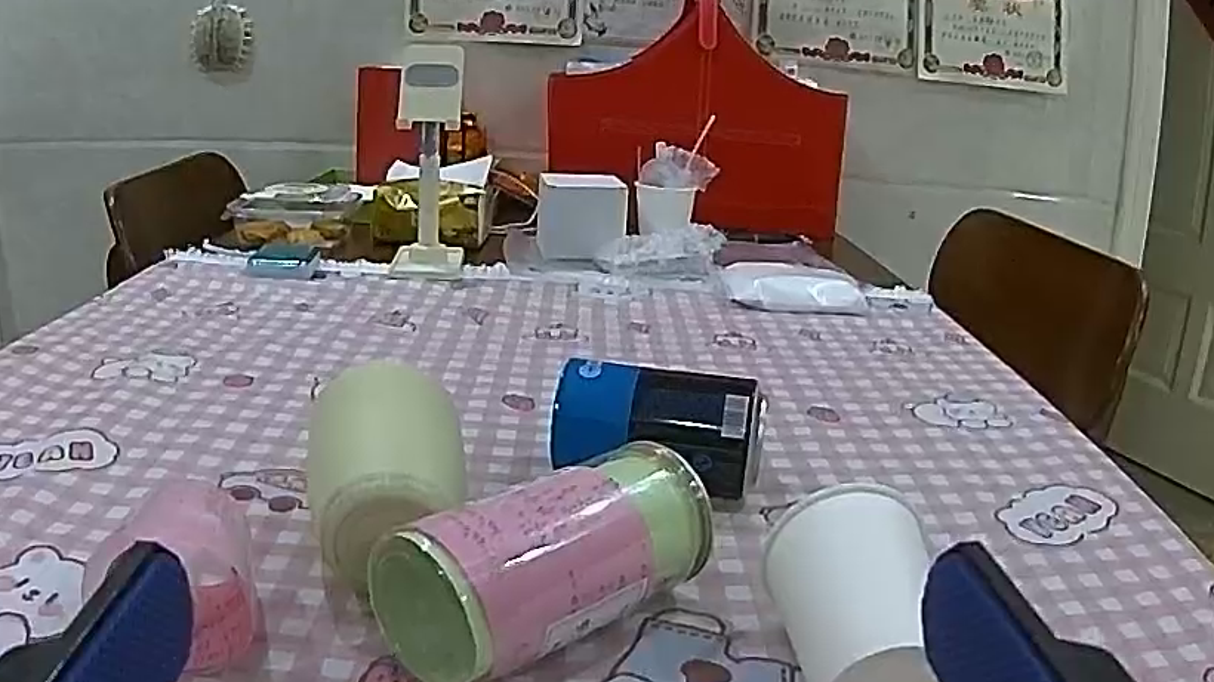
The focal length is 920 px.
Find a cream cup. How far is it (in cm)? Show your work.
Location: (390, 460)
Edges: (307, 486), (465, 475)
Size in the image = √((465 − 307)² + (486 − 475)²) = 158 px
Actual size ≈ 7.0 cm
Distance from the camera = focal length × actual size ÷ size in the image = 920 × 7.0 ÷ 158 = 40.8 cm
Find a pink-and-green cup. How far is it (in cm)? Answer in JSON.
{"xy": [542, 585], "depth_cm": 31.9}
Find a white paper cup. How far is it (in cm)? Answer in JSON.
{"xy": [854, 626], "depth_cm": 29.6}
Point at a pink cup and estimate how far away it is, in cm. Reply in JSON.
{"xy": [209, 564], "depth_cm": 31.1}
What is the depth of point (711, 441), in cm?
46.9
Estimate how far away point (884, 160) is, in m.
1.416
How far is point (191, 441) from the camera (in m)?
0.522
